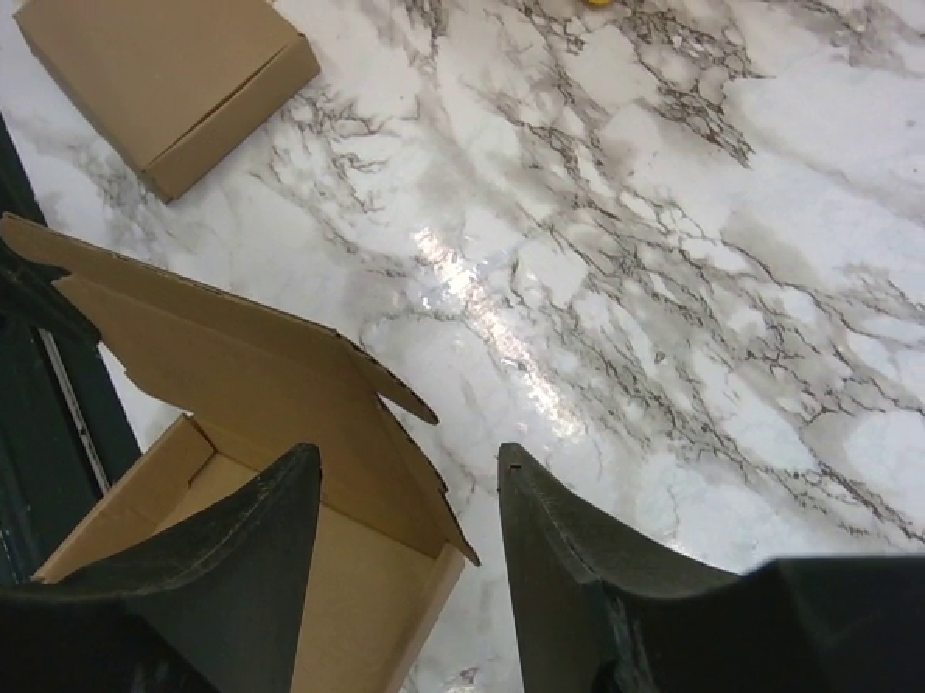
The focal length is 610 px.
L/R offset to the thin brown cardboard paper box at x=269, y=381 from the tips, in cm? Roughly 4.2 centimetres left for the thin brown cardboard paper box at x=269, y=381.
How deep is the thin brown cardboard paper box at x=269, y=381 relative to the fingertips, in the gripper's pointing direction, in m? That'd be 0.036 metres.
